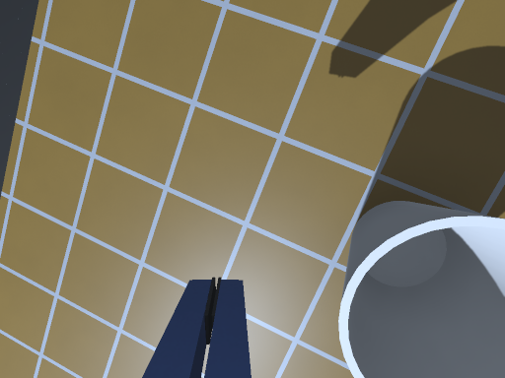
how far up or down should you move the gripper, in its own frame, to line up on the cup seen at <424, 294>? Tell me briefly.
2.0 inches down in the wrist view.
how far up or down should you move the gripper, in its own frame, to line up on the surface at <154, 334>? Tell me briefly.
4.6 inches down in the wrist view.
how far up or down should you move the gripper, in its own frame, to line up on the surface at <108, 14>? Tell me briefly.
3.8 inches up in the wrist view.
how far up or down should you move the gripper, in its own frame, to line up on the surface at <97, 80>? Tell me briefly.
2.2 inches up in the wrist view.
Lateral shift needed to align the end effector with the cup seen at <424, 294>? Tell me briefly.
That's 4.0 inches to the right.
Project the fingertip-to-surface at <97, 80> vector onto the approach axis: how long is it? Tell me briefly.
Roughly 5.5 inches ahead of the tips.
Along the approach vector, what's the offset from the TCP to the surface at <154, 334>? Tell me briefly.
Close to 3.9 inches.
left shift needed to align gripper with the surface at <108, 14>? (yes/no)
Yes.
